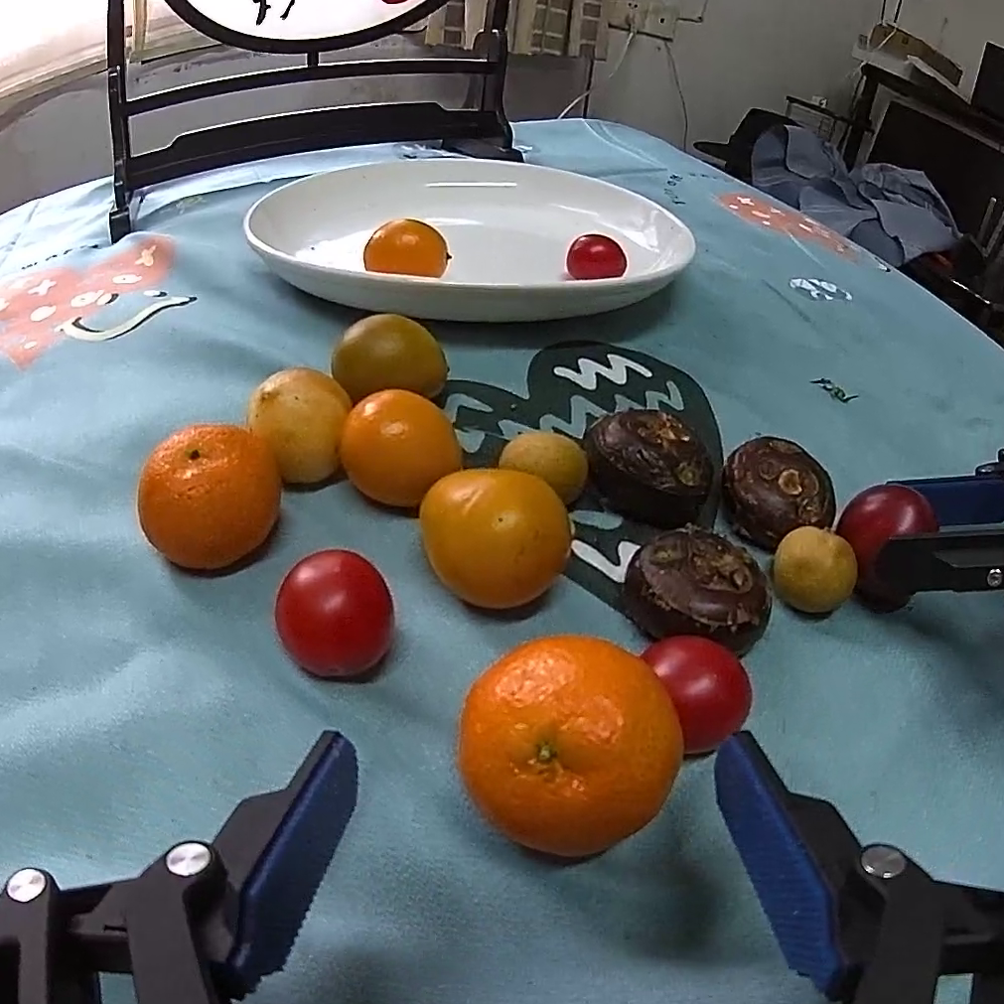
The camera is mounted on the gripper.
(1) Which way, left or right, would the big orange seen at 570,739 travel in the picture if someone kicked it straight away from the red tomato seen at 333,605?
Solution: right
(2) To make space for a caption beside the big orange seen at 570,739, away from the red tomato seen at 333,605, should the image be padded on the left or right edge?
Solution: right
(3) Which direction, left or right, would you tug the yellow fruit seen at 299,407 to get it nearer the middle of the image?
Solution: right
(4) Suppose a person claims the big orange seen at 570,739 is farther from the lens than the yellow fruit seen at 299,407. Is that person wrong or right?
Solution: wrong
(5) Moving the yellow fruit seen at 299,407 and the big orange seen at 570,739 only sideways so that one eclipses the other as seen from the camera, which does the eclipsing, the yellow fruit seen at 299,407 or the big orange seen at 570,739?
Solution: the big orange
